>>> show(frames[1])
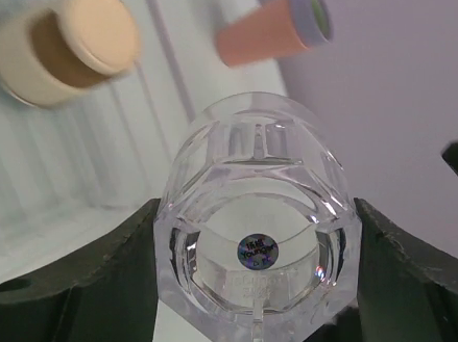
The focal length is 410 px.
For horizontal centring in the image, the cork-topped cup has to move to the right.
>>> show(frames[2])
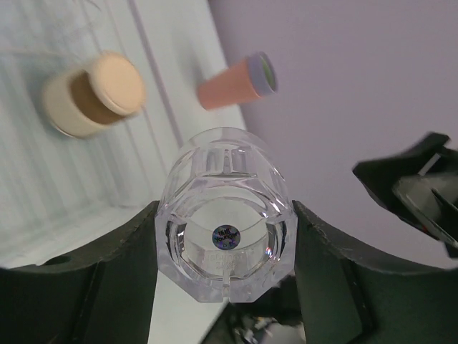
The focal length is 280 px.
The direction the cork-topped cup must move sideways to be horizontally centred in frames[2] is right.
